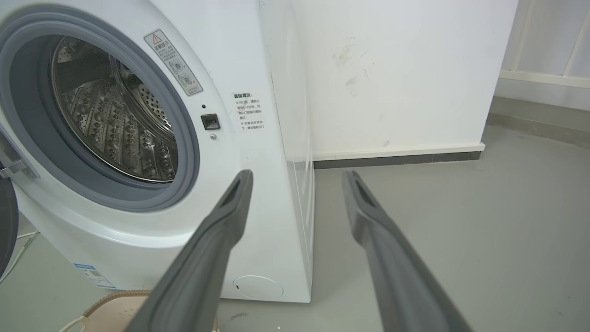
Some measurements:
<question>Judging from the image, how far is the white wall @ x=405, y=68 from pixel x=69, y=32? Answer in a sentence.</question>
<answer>The white wall @ x=405, y=68 and pixel x=69, y=32 sit about 84.9cm from each other.</answer>
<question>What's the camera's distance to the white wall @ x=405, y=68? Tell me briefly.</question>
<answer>The white wall @ x=405, y=68 sits 77.3cm from the camera.</answer>
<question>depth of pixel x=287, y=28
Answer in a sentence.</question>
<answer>The distance between the camera and pixel x=287, y=28 comes out to 40.7cm.</answer>
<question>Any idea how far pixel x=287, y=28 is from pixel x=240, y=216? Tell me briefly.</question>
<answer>Straight-line distance, pixel x=287, y=28 to pixel x=240, y=216: 41.2cm.</answer>
